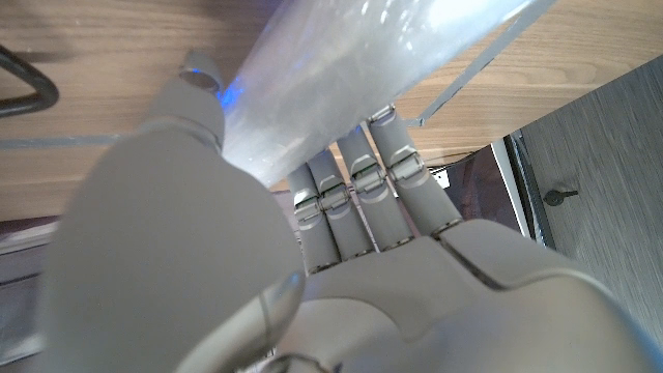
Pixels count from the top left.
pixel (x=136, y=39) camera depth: 0.13 m
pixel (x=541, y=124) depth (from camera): 1.48 m
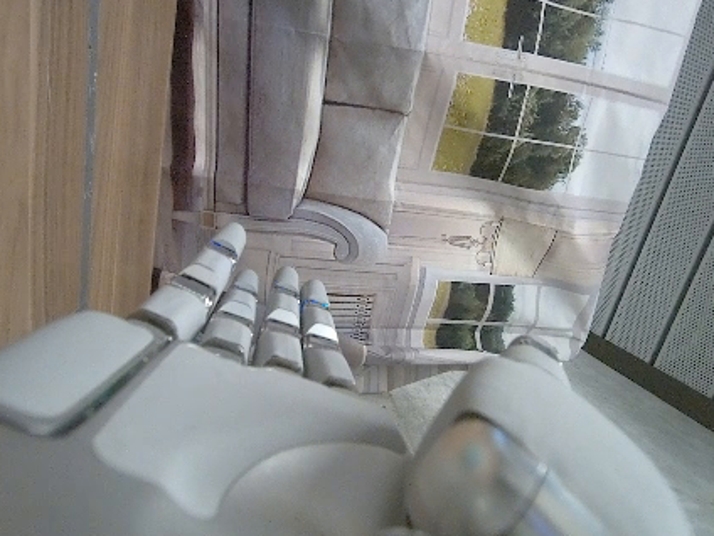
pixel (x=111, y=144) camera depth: 0.40 m
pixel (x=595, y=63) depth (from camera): 0.66 m
